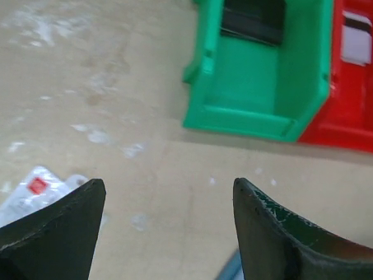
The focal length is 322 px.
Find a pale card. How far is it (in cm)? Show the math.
Position in the image: (357, 38)
Opposite edges: (355, 63), (358, 15)
Size in pixels = sqrt((358 - 355)^2 + (63 - 15)^2) = 48 px
Actual size: about 6.1 cm
Distance = focal length * actual size / size in pixels = 322 * 6.1 / 48 = 40.9 cm
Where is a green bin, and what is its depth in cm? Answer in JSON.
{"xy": [206, 54], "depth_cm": 26.6}
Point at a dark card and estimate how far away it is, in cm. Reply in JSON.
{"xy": [253, 13], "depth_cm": 35.1}
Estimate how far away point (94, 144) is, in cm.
30.9
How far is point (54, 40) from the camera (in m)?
0.309
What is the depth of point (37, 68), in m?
0.303
